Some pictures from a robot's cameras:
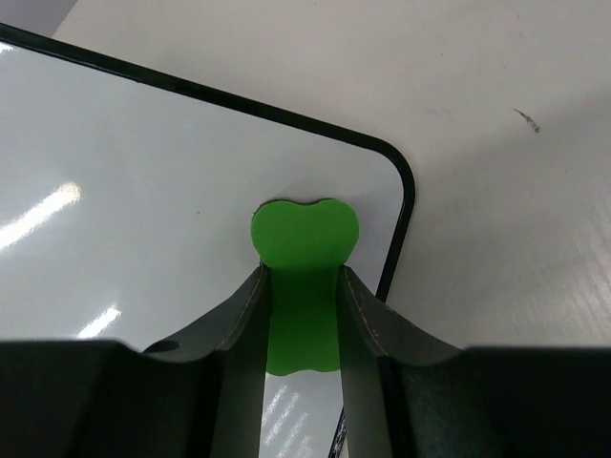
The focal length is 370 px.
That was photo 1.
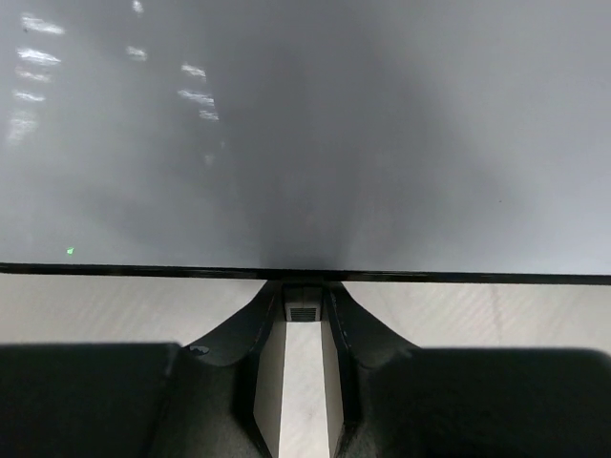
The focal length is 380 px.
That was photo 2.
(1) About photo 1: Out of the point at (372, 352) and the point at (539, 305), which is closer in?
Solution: the point at (372, 352)
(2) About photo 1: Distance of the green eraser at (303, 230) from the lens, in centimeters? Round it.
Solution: approx. 14 cm
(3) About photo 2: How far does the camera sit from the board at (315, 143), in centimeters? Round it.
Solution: approx. 14 cm
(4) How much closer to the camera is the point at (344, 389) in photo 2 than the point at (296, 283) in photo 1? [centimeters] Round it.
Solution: 10 cm
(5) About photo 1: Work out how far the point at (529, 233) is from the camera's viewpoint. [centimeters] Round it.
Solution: approx. 15 cm
